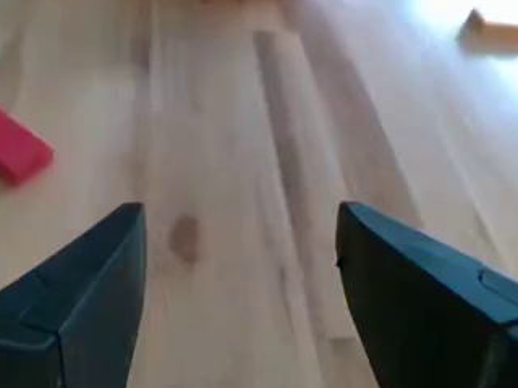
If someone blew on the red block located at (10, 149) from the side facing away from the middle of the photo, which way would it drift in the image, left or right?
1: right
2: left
1
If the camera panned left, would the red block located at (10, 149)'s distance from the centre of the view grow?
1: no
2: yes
1
